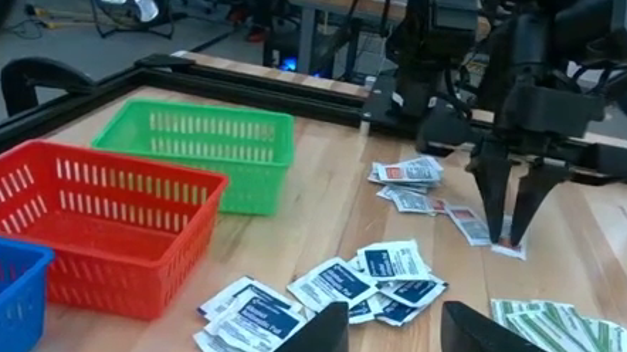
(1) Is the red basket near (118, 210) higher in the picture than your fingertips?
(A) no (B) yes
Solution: B
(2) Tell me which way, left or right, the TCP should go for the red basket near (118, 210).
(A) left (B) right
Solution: A
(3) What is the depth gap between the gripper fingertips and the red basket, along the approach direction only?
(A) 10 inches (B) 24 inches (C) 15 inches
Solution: A
